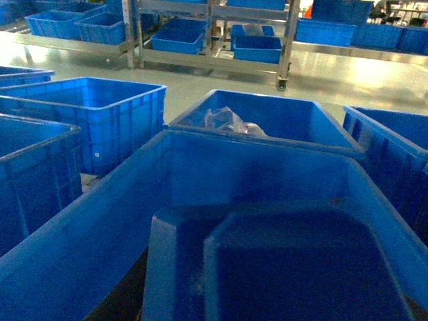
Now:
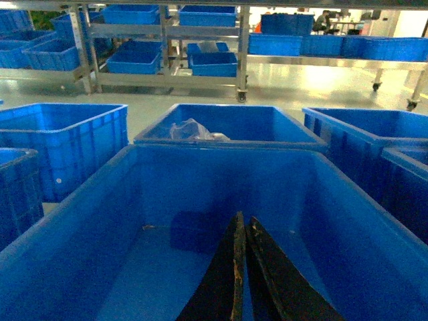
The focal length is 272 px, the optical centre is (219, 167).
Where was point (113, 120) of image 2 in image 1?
[151, 101]
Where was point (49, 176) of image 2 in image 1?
[89, 150]
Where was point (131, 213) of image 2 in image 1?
[159, 196]
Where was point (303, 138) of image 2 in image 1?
[339, 141]
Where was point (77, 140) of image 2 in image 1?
[116, 118]
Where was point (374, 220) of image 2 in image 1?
[401, 242]
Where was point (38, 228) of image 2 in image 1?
[76, 206]
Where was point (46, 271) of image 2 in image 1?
[79, 245]
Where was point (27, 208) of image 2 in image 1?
[67, 179]
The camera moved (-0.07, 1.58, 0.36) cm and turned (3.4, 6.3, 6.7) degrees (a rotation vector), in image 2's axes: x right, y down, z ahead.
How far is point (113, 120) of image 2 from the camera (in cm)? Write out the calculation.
In image 1: (151, 101)
Lens distortion: small
Without the rotation = (151, 101) rotated by (-3.4, -6.3, -6.7) degrees = (113, 126)
Parallax in y = 126 - 120 = 6 px, too small to triangulate
Depth by eye ≈ 80.4 cm
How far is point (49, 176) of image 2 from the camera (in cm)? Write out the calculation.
In image 1: (89, 150)
Lens distortion: small
Without the rotation = (89, 150) rotated by (-3.4, -6.3, -6.7) degrees = (50, 184)
Parallax in y = 184 - 176 = 8 px, too small to triangulate
Depth by eye ≈ 56.4 cm
